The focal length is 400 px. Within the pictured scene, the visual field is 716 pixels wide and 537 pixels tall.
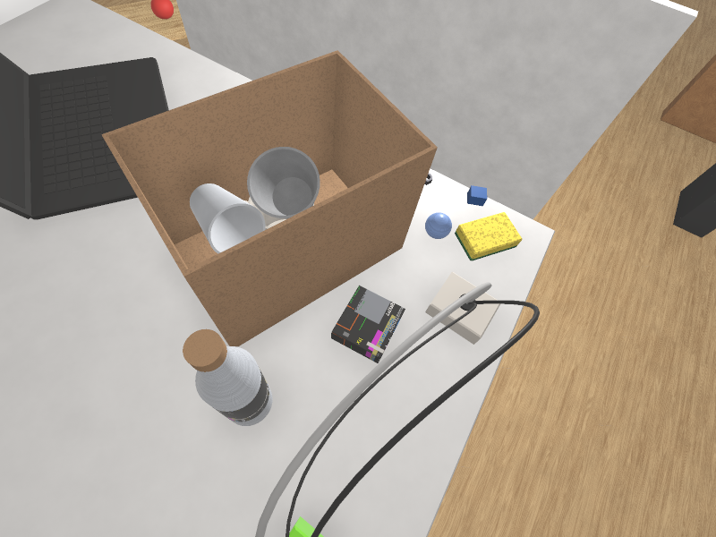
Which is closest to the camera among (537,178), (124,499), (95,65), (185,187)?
(124,499)

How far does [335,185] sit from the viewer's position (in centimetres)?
68.9

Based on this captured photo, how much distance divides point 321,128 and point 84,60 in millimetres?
556

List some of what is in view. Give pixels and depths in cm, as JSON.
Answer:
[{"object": "cup", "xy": [283, 182], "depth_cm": 53.7}, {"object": "box", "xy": [367, 324], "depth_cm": 54.5}, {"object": "laptop", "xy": [67, 132], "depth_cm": 68.1}, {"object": "bottle", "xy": [228, 378], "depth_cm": 35.1}]

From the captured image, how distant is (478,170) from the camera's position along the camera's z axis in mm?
1047

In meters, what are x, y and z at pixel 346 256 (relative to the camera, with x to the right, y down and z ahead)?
(-0.015, -0.016, 0.532)

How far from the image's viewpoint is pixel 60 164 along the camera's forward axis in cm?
64.9

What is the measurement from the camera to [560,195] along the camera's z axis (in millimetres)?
1791

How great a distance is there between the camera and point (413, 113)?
1019 millimetres

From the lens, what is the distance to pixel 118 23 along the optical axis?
85.2 cm

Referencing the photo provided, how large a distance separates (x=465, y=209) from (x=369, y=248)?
23.0 cm

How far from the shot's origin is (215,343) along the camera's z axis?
31.2cm

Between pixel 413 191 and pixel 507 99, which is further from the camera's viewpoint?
pixel 507 99

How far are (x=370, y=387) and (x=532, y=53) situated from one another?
2.440ft

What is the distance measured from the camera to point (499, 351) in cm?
31.6

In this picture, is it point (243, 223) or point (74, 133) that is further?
point (74, 133)

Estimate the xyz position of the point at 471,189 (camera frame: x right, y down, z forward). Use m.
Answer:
(0.196, -0.137, 0.688)

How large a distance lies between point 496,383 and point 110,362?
118.6 cm
